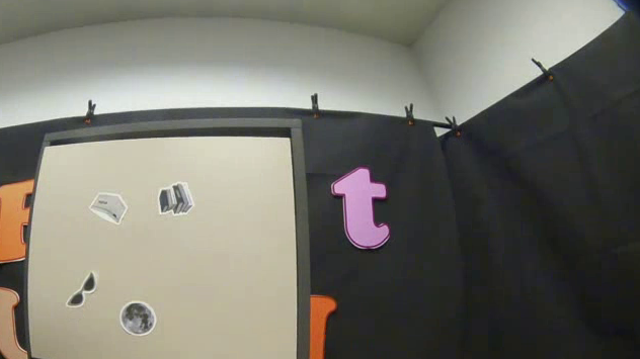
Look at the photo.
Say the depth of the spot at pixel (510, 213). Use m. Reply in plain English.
That's 0.945 meters.
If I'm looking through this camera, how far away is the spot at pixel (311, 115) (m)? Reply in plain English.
Maybe 1.171 meters.
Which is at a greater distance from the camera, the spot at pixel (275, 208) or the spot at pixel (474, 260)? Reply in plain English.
I think the spot at pixel (474, 260).
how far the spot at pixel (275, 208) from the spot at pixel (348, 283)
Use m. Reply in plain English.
I get 0.693 meters.
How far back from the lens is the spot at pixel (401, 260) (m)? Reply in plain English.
Its depth is about 1.035 meters.
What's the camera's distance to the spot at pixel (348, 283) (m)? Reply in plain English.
I'd say 0.947 meters.
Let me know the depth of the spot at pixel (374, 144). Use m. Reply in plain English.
Estimated at 1.198 meters.
